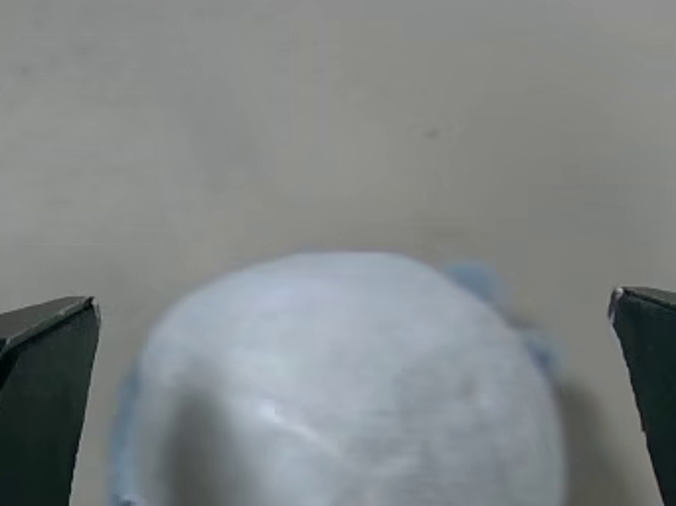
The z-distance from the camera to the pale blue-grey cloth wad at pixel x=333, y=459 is 11 cm.
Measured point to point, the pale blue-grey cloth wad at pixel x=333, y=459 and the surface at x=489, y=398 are 3 cm apart.
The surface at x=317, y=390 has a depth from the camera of 12 cm.
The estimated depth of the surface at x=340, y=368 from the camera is 12 cm.
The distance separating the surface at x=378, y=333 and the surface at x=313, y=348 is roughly 1 cm.
